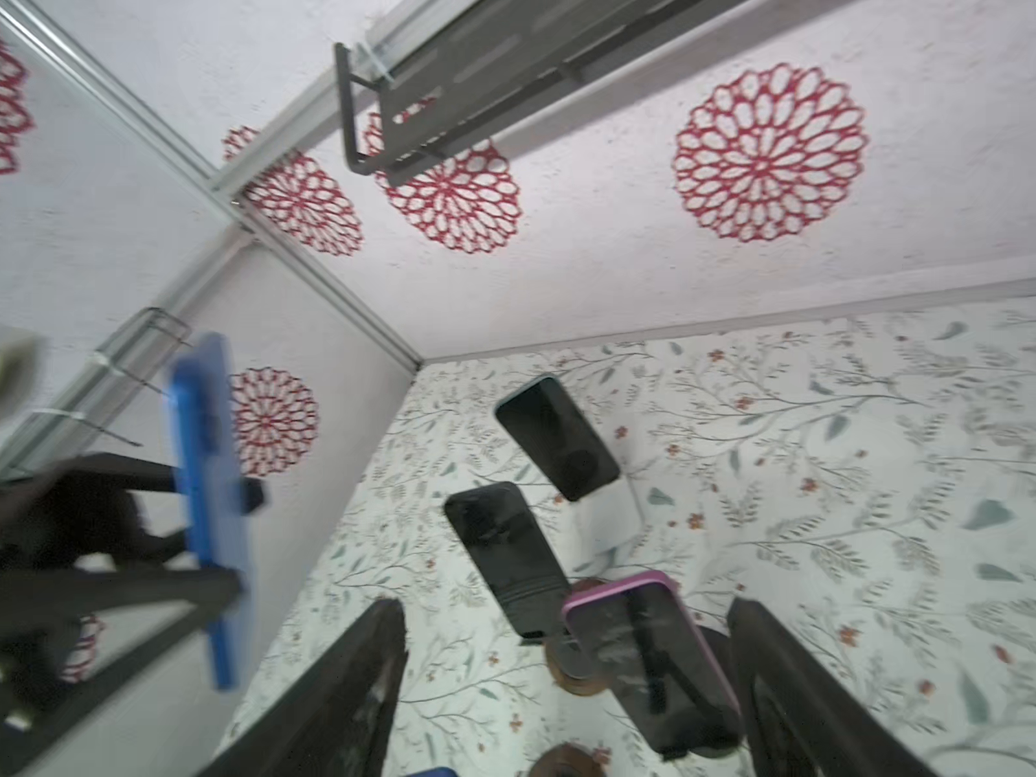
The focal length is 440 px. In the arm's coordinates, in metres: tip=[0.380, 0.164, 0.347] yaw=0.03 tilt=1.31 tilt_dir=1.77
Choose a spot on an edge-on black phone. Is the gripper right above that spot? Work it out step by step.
Edge-on black phone: pixel (491, 519)
Spot straight below the gripper: (826, 772)
Offset right in the image ≈ -0.155 m
Offset up in the image ≈ 0.135 m
Image right, in the arm's axes = (cos(yaw), sin(yaw)) = (cos(0.03), sin(0.03)) = (1.000, 0.030)
Image up, in the arm's axes = (-sin(yaw), cos(yaw)) = (-0.030, 1.000)
Move = offset right · image right + offset up · image up = -0.155 · (1.000, 0.030) + 0.135 · (-0.030, 1.000) = (-0.159, 0.130) m
New position = tip + move = (0.380, 0.164) + (-0.159, 0.130) = (0.221, 0.294) m
Length of the move = √((-0.159)² + 0.130²) = 0.205 m
Lined up (within 0.02 m)? 0.205 ≥ 0.02, so no
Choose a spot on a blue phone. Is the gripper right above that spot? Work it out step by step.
Blue phone: pixel (206, 460)
Spot straight below the gripper: (826, 772)
Offset right in the image ≈ -0.134 m
Offset up in the image ≈ 0.067 m
Image right, in the arm's axes = (cos(yaw), sin(yaw)) = (cos(0.03), sin(0.03)) = (1.000, 0.030)
Image up, in the arm's axes = (-sin(yaw), cos(yaw)) = (-0.030, 1.000)
Move = offset right · image right + offset up · image up = -0.134 · (1.000, 0.030) + 0.067 · (-0.030, 1.000) = (-0.136, 0.063) m
New position = tip + move = (0.380, 0.164) + (-0.136, 0.063) = (0.244, 0.227) m
Length of the move = √((-0.136)² + 0.063²) = 0.150 m
Lined up (within 0.02 m)? 0.150 ≥ 0.02, so no
